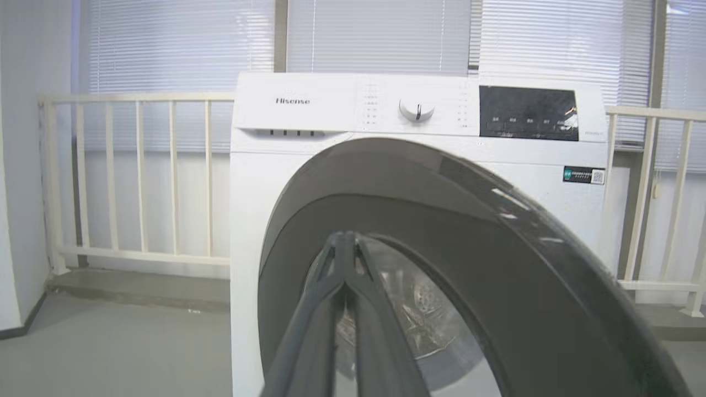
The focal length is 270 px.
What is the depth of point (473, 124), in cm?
39.4
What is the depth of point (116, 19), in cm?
106.3
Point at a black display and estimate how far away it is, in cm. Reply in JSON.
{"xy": [528, 113], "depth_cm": 38.9}
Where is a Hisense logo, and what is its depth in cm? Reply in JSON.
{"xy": [293, 101], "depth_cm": 41.0}
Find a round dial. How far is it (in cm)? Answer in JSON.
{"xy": [417, 110], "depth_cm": 38.8}
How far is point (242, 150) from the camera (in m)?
0.41
